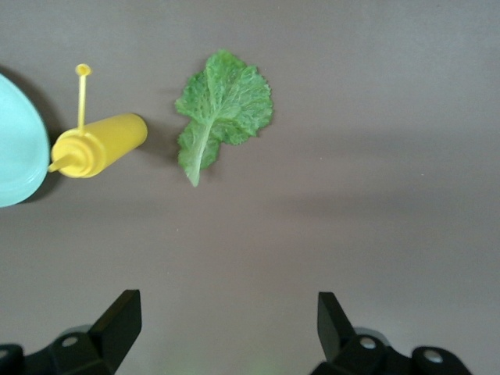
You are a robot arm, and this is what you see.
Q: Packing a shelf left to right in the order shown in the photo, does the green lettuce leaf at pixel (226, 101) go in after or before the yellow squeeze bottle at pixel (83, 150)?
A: after
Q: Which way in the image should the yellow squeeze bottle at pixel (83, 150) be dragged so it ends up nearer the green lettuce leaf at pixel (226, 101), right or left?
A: right
